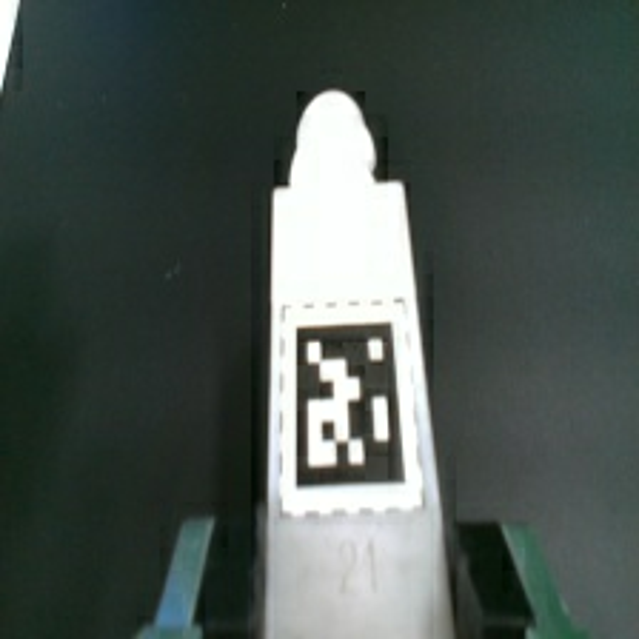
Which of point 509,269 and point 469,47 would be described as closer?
point 509,269

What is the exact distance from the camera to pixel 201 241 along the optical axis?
0.137 meters

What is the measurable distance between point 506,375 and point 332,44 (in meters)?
0.094

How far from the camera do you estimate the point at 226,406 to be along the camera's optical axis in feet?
0.389

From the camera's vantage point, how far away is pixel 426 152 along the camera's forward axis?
0.151 metres

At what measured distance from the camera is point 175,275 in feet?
0.436

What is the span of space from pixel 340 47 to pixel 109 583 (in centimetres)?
12.5

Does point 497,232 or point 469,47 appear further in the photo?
point 469,47

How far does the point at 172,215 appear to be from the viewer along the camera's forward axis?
141 millimetres

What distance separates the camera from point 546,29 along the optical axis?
174 mm

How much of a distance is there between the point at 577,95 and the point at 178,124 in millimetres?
140

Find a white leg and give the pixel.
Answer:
[355,343]

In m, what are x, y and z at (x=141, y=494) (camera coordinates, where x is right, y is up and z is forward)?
(-0.045, -0.025, 0.111)

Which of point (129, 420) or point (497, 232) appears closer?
point (129, 420)

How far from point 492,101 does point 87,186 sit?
0.137 metres

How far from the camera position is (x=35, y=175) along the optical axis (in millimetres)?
145

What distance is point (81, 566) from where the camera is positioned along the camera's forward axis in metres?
0.105

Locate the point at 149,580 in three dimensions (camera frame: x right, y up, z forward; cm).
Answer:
(-4.0, -3.4, 10.4)
